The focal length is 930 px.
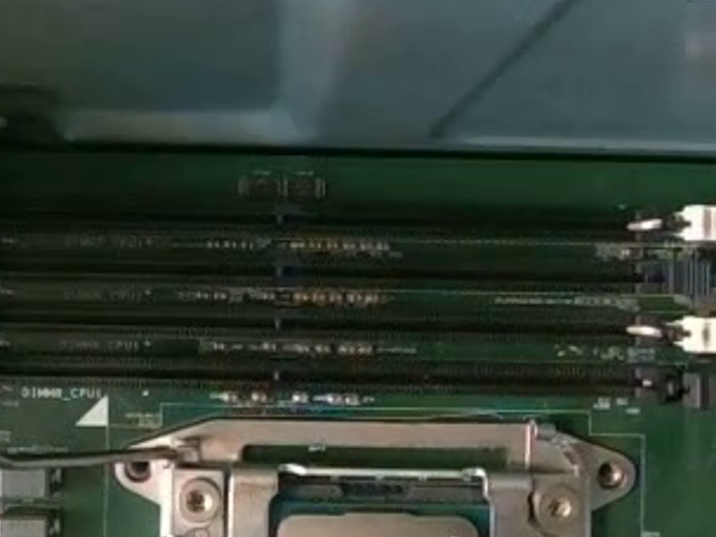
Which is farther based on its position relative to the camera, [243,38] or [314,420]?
[314,420]

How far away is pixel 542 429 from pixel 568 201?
0.150 feet

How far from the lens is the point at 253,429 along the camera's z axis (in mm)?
184

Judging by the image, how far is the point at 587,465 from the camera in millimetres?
190

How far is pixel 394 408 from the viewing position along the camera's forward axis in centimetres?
18.8

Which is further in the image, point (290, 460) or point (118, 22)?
point (290, 460)

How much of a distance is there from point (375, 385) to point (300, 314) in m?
0.020

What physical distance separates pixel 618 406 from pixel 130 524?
100 mm

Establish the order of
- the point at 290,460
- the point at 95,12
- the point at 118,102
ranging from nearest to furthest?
the point at 95,12, the point at 118,102, the point at 290,460

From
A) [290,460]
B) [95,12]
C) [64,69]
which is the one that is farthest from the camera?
[290,460]

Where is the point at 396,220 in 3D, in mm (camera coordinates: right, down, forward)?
(8, -10, 188)

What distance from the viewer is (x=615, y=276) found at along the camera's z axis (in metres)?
0.189

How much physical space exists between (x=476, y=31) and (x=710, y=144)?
0.092 meters

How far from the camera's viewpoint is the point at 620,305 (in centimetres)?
18.9

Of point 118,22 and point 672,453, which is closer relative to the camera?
point 118,22

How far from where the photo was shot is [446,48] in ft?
0.370

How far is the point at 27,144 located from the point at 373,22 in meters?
0.105

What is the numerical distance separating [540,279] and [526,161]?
0.024m

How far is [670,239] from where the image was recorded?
18.4 cm

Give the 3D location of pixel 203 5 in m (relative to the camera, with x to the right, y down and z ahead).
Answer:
(-0.018, -0.030, 0.105)

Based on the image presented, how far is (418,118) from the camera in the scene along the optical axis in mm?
155

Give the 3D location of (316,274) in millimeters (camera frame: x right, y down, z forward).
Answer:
(-8, 1, 186)

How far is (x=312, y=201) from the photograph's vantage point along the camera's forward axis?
0.188m
